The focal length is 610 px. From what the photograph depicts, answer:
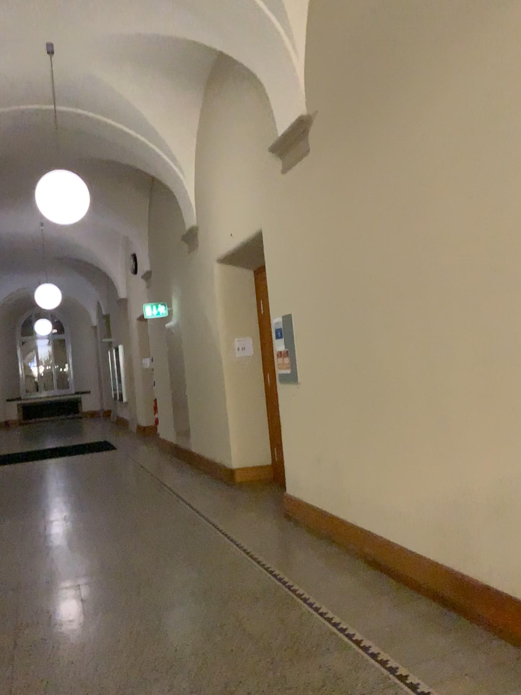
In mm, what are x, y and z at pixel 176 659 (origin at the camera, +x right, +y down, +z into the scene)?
(-427, 1580, 3090)

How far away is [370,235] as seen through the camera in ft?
12.7

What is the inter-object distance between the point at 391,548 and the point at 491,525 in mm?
1002

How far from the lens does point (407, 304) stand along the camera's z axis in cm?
358

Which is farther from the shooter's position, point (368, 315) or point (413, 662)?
point (368, 315)

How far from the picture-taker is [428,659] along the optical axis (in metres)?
2.83

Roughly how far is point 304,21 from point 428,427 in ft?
10.2

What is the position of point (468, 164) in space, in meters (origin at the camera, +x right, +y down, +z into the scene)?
(1.02, -0.90, 2.98)

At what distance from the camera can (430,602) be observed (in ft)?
11.3

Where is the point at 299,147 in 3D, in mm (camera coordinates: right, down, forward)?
(303, -1565, 4733)

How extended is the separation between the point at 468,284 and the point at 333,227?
1.47 meters

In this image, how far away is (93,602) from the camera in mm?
3925

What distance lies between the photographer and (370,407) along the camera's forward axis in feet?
13.4

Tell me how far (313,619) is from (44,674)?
1.42m

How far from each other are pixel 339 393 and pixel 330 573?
125cm

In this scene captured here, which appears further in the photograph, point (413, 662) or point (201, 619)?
point (201, 619)

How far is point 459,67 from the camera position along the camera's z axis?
2.99 metres

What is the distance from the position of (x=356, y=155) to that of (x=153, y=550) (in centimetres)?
336

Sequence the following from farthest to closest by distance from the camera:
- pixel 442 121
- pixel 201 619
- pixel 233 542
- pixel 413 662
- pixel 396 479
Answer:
pixel 233 542
pixel 396 479
pixel 201 619
pixel 442 121
pixel 413 662

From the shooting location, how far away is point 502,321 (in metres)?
2.87

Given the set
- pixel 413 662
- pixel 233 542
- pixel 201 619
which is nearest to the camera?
pixel 413 662

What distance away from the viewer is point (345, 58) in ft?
13.1
